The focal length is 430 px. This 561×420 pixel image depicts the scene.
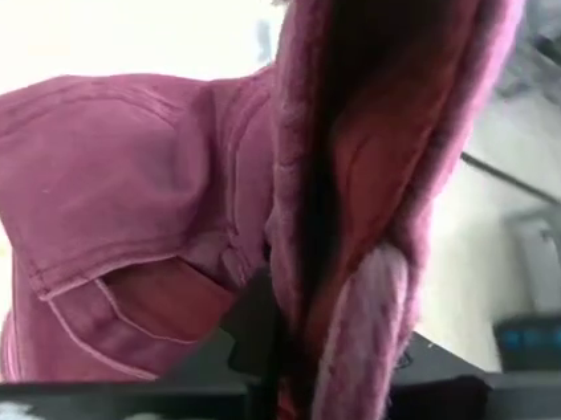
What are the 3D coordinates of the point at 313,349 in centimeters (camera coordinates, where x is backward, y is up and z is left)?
(-7.3, -2.4, -0.6)

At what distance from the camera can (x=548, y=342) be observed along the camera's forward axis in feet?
7.34

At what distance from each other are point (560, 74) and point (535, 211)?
1180 mm

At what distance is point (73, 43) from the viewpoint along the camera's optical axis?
1.517ft

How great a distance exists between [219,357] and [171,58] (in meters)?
0.54

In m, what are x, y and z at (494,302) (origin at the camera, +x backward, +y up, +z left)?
(-2.542, -0.540, -1.237)

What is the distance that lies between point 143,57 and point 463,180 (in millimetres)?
2586

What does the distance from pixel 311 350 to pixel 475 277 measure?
8.817 feet

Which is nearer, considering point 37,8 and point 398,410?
point 398,410

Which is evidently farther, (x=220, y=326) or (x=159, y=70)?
(x=159, y=70)

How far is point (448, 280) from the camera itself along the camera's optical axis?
91.59 inches

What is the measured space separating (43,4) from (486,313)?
2.58m

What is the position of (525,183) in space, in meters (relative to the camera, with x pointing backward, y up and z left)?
(-3.290, 0.197, -1.824)

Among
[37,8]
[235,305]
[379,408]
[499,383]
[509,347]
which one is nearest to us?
[499,383]

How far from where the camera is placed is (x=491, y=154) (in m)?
3.03

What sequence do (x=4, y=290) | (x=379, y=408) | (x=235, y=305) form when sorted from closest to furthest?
(x=379, y=408) → (x=235, y=305) → (x=4, y=290)

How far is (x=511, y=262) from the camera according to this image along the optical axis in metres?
2.82

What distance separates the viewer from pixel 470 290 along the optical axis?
7.948ft

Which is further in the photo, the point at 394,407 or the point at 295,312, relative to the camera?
the point at 295,312

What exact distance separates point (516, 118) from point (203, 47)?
11.775 feet

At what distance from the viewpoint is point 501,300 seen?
102.34 inches

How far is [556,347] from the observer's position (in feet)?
7.24

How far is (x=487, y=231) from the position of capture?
274.5 cm
